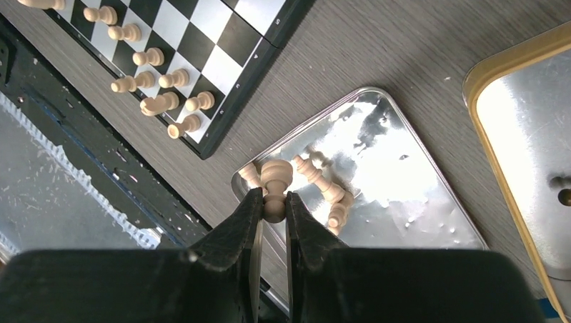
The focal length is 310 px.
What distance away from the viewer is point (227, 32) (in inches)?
10.14

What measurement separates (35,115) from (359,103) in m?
0.453

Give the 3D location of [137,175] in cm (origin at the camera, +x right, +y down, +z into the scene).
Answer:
(-19.2, 1.8, 39.6)

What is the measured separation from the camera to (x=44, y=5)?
300 millimetres

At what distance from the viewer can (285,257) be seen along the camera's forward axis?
347 mm

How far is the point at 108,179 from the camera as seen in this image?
41.8 centimetres

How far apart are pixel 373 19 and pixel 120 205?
0.397m

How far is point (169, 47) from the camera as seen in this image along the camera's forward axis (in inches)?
11.22

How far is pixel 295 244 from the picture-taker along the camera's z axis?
0.271 feet

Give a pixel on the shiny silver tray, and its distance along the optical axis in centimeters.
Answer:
(404, 197), 26.7 centimeters

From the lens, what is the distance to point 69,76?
14.91 inches

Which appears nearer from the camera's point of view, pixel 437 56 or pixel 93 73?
pixel 437 56

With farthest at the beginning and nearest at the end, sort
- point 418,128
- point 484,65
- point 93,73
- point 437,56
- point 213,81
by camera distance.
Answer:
1. point 93,73
2. point 213,81
3. point 418,128
4. point 437,56
5. point 484,65

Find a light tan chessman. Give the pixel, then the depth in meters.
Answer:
(276, 177), 0.140 meters

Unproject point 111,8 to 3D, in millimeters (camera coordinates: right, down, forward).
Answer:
(-167, -146, 291)

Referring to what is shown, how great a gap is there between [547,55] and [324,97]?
14.6 cm

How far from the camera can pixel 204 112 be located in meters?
0.297

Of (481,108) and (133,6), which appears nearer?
(481,108)

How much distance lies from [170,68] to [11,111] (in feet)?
1.120
